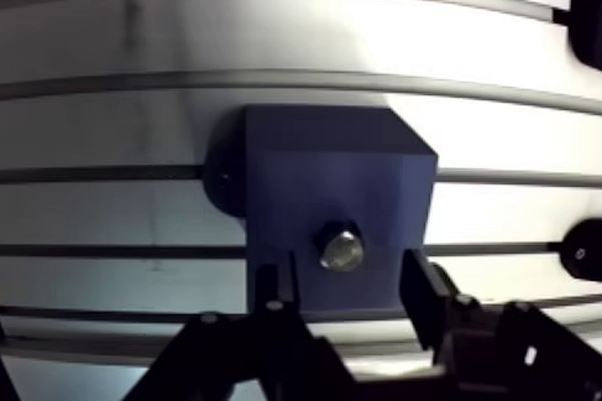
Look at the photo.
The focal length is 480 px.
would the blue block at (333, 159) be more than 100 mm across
no
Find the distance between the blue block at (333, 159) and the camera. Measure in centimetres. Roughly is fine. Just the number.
17
